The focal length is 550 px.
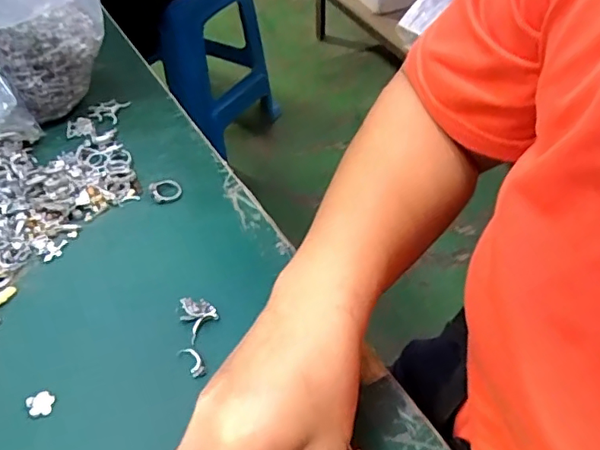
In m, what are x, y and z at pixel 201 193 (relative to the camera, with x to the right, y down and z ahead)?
(-0.079, -0.025, 0.440)

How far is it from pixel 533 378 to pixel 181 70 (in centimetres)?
135.3

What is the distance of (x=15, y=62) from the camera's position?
0.450m

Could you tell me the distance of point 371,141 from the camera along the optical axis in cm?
33.4

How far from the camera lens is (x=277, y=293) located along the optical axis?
0.920 feet

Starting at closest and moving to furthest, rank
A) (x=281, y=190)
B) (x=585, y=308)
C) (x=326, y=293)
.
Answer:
(x=585, y=308) → (x=326, y=293) → (x=281, y=190)

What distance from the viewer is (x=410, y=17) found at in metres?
1.299

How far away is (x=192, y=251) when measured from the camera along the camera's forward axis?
39.9 cm

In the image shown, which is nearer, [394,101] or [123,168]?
[394,101]

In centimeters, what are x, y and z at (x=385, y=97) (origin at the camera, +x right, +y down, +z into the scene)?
(5.5, -8.2, 35.4)

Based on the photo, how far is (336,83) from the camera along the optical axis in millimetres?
1707

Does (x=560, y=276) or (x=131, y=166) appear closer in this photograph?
(x=560, y=276)

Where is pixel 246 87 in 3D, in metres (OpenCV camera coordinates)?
(-0.140, -0.355, 1.411)

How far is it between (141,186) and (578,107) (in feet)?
1.090

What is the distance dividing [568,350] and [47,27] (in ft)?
1.442

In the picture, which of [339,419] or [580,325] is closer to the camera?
[580,325]

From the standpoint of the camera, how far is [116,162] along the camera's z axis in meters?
0.460

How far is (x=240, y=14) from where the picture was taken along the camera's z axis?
1.305 m

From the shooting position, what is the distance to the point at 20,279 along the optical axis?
15.08 inches

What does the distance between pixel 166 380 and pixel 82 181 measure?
193mm

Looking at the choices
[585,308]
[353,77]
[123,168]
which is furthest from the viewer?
[353,77]

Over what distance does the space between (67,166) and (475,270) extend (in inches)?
13.38

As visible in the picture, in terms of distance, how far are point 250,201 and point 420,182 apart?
6.16 inches
